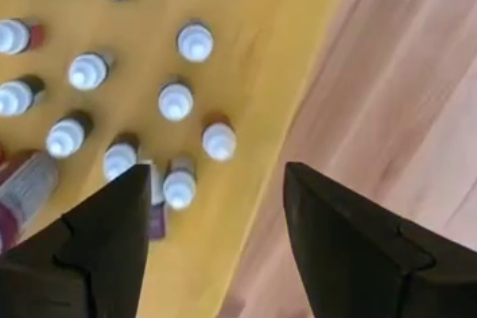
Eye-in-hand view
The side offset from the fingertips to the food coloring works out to 1.3cm left.
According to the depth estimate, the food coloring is 21.8cm from the camera.
